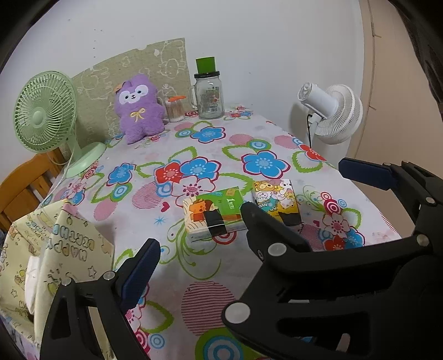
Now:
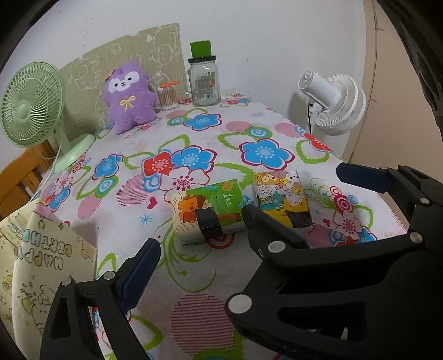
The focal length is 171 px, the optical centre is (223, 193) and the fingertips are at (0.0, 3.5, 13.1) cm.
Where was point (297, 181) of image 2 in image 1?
[290, 187]
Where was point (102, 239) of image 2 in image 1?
[119, 238]
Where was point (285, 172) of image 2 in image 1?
[280, 180]
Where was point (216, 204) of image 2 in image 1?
[221, 207]
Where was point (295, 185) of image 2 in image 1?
[287, 191]
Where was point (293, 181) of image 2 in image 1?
[286, 188]
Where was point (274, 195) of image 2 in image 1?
[269, 199]
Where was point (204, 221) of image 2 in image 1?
[211, 220]
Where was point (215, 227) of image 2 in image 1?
[220, 226]
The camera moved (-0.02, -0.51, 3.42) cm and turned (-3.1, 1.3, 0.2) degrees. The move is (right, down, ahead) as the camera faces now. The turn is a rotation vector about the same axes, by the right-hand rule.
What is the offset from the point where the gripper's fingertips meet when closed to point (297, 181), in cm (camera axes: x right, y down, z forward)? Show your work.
Same point in image 1: (290, 187)
Lens distortion: too large to triangulate
Depth by eye ≈ 17.0 cm
Right of the camera ≈ 8.0 cm
Down from the camera ≈ -1.3 cm
Offset = (right, down, depth) − fingertips = (8.0, -1.3, 17.0) − (0.0, 3.5, 13.1) = (8.0, -4.8, 3.9) cm
Between the fingers? no
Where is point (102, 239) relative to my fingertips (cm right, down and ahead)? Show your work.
Same point in image 1: (119, 238)
Lens distortion: too large to triangulate
Depth by eye ≈ 16.5 cm
Right of the camera ≈ -14.8 cm
Down from the camera ≈ 5.7 cm
Offset = (right, down, depth) − fingertips = (-14.8, 5.7, 16.5) − (0.0, 3.5, 13.1) = (-14.8, 2.2, 3.4) cm
Between the fingers? no
